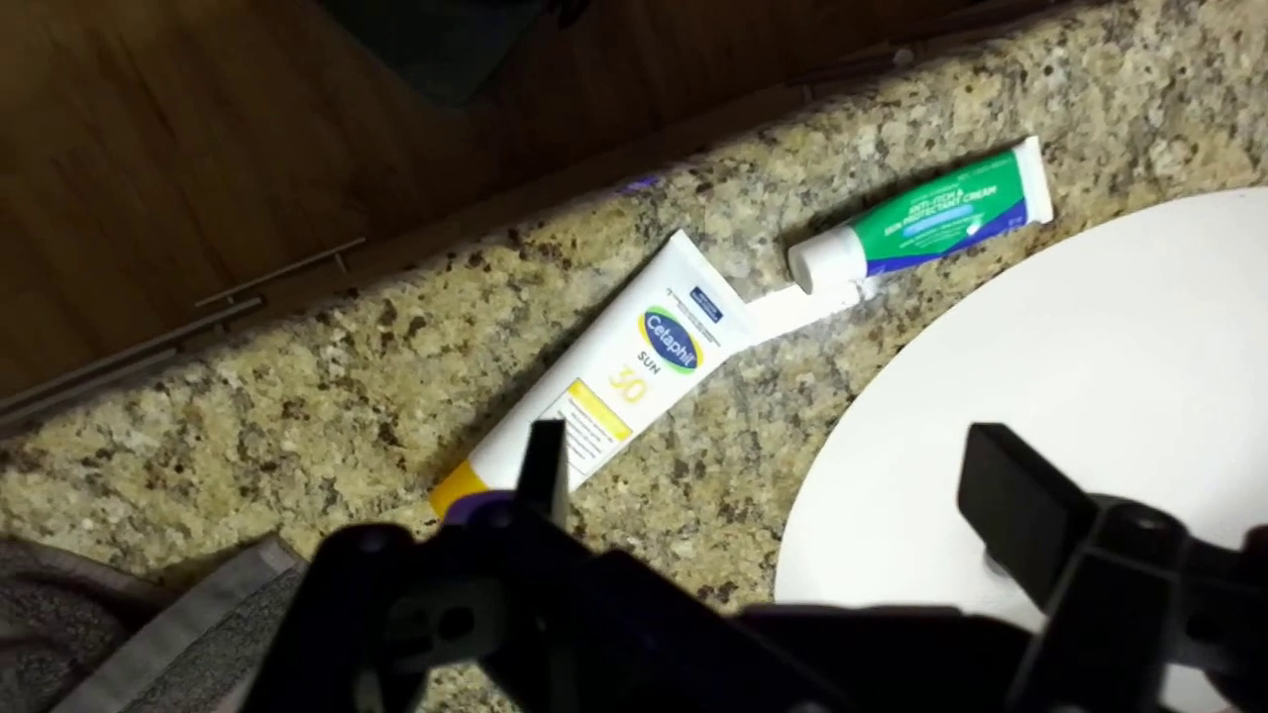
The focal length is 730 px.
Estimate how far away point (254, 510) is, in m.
0.339
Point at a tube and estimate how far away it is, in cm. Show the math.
Position in the image: (671, 328)
Opposite edges: (552, 365), (631, 439)
Size in pixels = sqrt((631 - 552)^2 + (439 - 365)^2) = 108 px
Actual size ≈ 4.7 cm
Depth = focal length * actual size / size in pixels = 730 * 4.7 / 108 = 31.8 cm
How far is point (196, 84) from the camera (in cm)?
101.7
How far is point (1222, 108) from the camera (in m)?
0.318
